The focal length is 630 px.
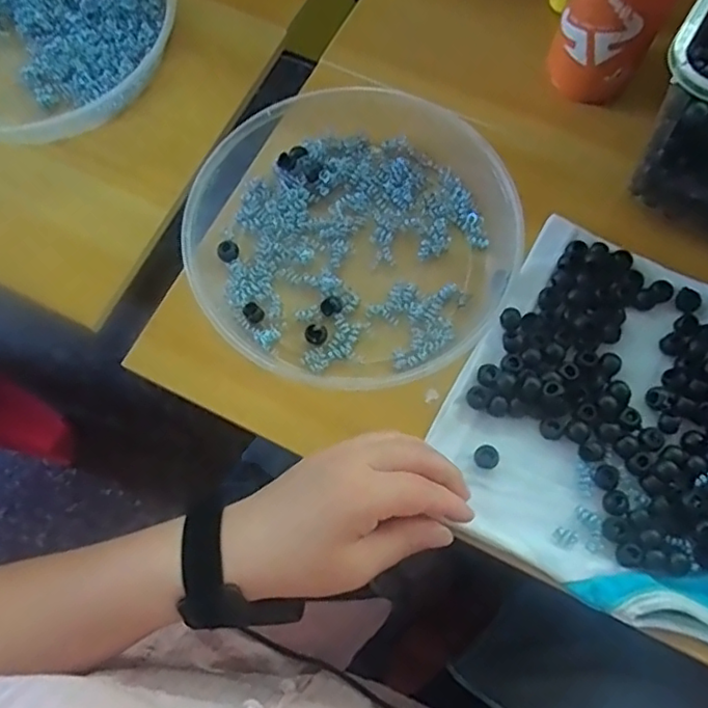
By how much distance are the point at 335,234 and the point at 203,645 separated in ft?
1.013

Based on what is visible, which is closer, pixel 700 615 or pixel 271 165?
pixel 700 615

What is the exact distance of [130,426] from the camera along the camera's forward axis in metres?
0.955

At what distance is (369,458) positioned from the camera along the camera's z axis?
362 mm

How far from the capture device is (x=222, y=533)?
1.155ft

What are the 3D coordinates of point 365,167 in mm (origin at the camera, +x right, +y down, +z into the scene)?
(9, -142, 481)

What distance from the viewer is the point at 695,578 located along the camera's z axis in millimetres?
383

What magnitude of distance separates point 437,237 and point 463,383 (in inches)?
4.36

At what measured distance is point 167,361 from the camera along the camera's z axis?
45.8 cm

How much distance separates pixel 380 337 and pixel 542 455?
5.27 inches

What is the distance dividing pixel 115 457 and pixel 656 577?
2.559ft

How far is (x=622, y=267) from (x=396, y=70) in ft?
0.838

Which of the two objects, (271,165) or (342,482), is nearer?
(342,482)

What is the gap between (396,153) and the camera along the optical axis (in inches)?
19.10

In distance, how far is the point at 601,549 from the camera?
39.4cm

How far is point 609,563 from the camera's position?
1.283 feet

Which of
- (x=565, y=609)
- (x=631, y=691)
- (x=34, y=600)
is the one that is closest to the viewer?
(x=34, y=600)

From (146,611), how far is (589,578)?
10.21 inches

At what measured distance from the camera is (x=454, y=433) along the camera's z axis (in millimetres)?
422

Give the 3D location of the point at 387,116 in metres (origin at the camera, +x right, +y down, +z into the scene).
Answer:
(0.026, -0.180, 0.481)

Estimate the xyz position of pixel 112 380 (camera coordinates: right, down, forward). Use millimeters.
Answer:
(-360, 39, 943)

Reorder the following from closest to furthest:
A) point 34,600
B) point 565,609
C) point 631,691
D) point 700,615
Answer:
point 34,600, point 700,615, point 631,691, point 565,609

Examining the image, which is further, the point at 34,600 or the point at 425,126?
the point at 425,126
